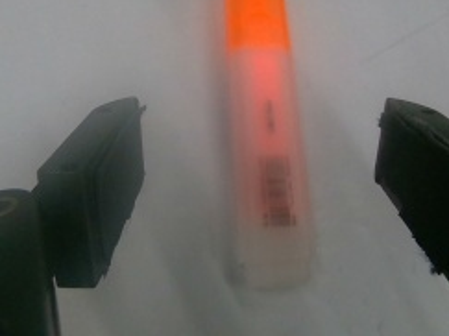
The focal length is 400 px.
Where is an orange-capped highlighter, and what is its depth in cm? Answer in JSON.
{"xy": [274, 222], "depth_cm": 12.5}
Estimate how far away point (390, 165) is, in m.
0.097
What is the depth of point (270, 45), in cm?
14.8
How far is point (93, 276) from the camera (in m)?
0.073
